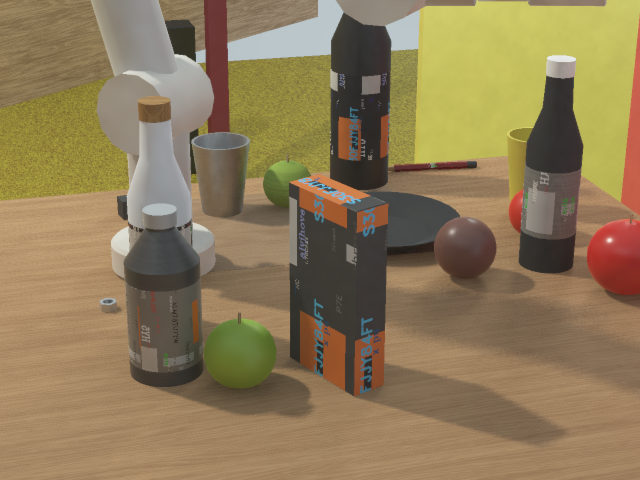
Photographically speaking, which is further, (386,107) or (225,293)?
(386,107)

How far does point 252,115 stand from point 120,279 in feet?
12.492

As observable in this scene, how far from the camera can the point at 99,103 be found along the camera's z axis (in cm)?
127.3

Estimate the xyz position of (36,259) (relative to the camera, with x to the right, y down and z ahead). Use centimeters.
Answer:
(-31.6, 2.2, 138.7)

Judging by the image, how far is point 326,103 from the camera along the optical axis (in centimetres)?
527.4

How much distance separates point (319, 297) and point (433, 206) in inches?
16.63

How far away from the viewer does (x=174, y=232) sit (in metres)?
1.090

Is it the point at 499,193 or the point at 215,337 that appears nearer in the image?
the point at 215,337

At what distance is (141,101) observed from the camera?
44.88 inches

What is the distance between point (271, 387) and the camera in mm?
1117

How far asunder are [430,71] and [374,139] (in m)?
1.532

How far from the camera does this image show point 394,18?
104.1 centimetres

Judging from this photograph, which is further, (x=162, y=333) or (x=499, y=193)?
(x=499, y=193)

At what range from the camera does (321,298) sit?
3.628 ft

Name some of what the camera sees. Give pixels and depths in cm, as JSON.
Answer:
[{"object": "bottle", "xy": [552, 176], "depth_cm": 131.4}, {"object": "pencil", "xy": [432, 166], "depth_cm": 167.1}]

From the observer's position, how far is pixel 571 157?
130.9 centimetres

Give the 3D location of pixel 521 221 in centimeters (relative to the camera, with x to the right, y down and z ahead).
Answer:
(22.1, -2.0, 136.5)

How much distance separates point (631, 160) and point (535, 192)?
510mm
